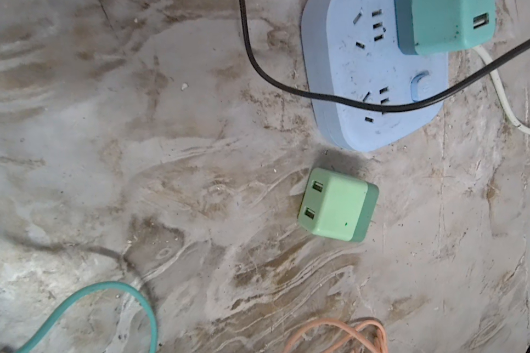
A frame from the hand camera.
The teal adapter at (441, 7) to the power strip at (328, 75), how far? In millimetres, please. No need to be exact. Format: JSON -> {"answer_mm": 65}
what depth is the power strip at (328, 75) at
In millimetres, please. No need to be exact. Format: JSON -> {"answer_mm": 211}
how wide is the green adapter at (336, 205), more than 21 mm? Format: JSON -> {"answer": true}
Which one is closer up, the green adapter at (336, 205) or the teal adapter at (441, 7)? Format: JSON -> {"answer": "teal adapter"}
